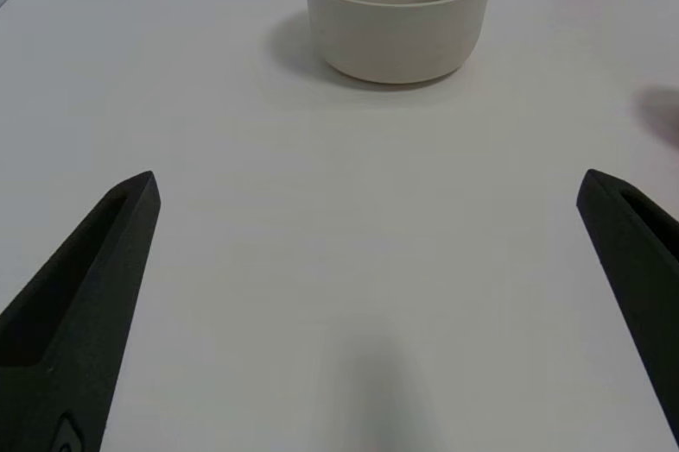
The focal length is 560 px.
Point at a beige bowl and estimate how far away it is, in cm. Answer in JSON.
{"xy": [398, 16], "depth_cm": 28.5}
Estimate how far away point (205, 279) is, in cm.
22.6
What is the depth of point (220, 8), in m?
0.426
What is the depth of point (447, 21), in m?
0.293
